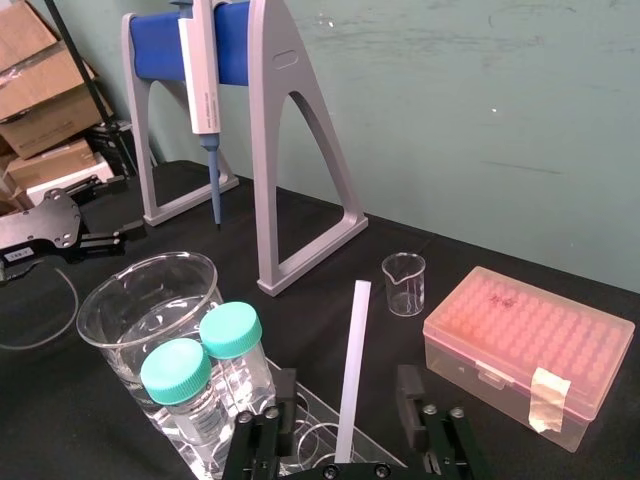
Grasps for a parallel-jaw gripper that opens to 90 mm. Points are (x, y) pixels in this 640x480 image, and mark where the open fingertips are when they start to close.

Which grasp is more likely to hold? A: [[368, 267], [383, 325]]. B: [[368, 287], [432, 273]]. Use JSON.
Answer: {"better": "B", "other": "slips"}

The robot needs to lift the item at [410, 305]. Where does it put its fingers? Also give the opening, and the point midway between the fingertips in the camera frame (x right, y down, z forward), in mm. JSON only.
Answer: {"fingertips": [[373, 291], [437, 289]], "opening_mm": 60, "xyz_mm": [77, 42, 375]}

